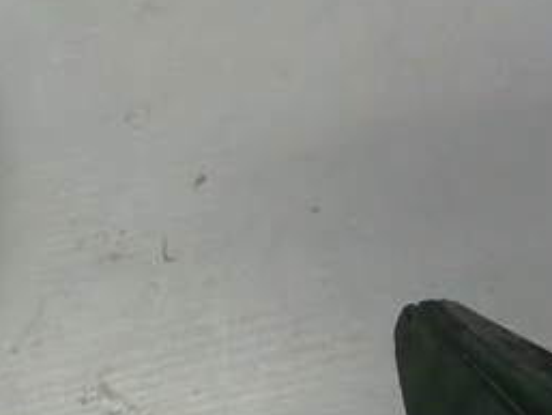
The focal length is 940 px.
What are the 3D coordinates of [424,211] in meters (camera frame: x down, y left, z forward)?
(0.001, -0.049, 0.326)

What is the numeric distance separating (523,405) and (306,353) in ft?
0.703

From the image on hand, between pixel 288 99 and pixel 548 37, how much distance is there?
0.091 metres

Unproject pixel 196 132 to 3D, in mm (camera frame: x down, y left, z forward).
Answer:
(-28, 30, 345)

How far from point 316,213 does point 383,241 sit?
0.081 ft

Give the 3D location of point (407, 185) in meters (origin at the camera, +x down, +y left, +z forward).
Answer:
(-0.008, -0.044, 0.329)

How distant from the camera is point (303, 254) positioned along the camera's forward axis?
1.074 feet

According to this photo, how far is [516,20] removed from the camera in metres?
0.339

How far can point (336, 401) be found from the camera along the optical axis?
0.313 m

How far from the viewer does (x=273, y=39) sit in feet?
1.147

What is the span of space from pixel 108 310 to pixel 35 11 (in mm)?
127

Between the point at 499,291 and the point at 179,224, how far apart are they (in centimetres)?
11.0

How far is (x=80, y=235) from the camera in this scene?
340mm

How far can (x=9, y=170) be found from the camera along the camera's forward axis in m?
0.350

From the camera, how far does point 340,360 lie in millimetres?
317

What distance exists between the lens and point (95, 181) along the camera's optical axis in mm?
345

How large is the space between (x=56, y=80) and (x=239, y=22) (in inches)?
2.93

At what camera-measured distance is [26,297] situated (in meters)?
0.336
